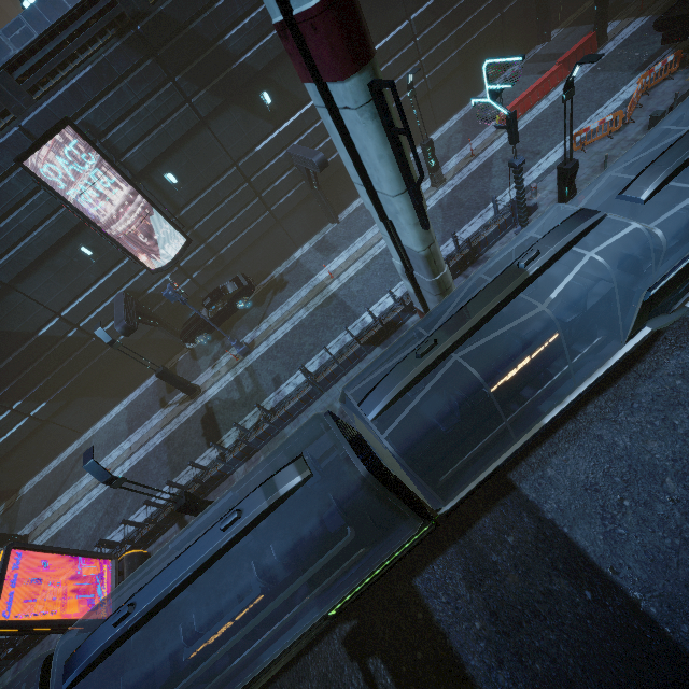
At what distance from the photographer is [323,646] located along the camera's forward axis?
10.4 meters

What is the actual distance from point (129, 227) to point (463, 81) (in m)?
21.6

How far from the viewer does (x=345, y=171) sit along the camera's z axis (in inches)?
828

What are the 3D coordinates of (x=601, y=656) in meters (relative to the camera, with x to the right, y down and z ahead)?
(5.83, 7.07, 7.82)

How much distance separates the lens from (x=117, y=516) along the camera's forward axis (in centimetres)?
1612

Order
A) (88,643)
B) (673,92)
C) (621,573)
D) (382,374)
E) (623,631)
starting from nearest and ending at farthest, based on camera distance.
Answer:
1. (88,643)
2. (623,631)
3. (621,573)
4. (382,374)
5. (673,92)

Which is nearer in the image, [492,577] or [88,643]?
[88,643]

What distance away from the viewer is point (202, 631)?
273 inches

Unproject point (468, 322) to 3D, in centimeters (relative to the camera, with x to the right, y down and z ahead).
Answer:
(246, -44, 682)

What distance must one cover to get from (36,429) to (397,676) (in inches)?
897

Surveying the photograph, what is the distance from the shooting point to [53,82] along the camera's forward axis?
13.7 metres

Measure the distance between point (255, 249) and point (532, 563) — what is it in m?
19.5

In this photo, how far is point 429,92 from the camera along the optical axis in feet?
68.7

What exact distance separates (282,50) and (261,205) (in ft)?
23.2

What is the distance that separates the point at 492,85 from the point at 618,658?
15009 mm

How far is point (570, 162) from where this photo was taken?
11.8m

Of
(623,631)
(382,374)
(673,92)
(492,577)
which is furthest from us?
(673,92)

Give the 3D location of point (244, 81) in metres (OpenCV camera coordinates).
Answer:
(-4.69, -12.40, 16.23)

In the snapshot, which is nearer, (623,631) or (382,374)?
(623,631)

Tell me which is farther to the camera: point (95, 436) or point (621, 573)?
point (95, 436)

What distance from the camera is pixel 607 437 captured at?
10.0m

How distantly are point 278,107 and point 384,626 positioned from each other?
22.1 meters

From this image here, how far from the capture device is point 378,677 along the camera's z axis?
941cm
